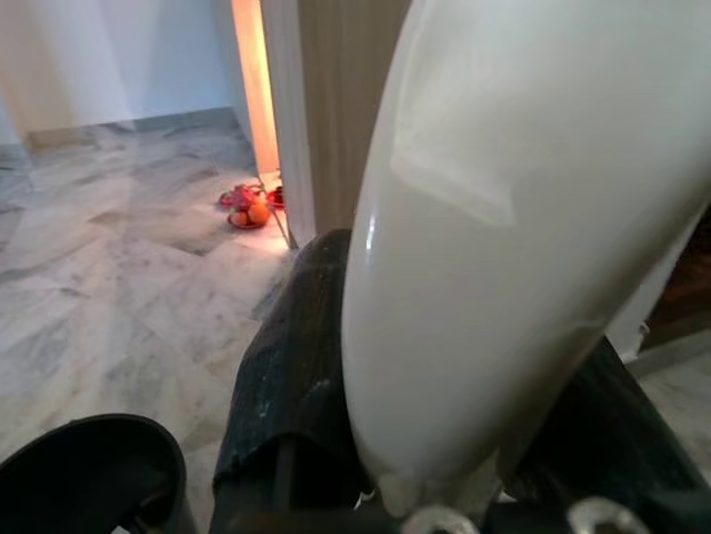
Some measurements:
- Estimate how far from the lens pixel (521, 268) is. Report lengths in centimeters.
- 6.8 cm
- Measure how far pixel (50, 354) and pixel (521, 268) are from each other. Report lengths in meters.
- 1.381 m
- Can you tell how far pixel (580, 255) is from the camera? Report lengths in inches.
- 2.5 in
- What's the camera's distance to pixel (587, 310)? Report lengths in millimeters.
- 68 mm
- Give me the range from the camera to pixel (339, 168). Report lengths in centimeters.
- 98.7 cm
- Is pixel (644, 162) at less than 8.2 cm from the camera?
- yes
